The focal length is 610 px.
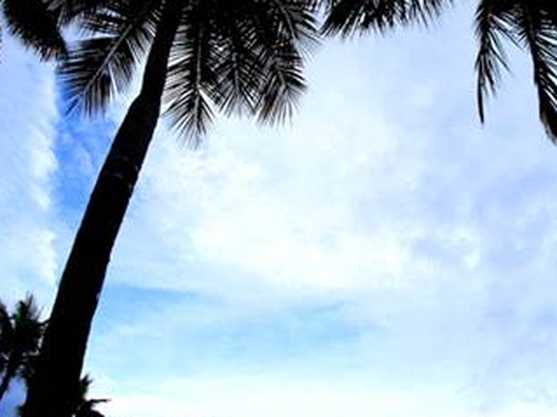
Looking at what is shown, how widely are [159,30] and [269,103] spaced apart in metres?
2.97

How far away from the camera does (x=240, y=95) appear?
38.1 feet

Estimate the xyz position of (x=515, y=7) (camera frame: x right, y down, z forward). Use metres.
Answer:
(4.64, -3.91, 10.96)

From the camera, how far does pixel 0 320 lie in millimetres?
34240

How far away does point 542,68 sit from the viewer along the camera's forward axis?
33.8 feet

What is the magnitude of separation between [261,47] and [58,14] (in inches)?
145

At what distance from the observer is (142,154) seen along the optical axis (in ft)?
26.3

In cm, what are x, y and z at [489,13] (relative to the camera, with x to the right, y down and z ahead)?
(413, -381, 1104)

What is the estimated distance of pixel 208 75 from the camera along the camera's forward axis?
1137 cm

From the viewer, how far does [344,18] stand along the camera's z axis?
1056cm

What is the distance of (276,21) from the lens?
10897 mm

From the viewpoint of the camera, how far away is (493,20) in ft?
36.2

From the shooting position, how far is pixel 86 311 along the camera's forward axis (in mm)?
6758

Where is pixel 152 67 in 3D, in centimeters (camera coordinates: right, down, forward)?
(-172, -204, 883)
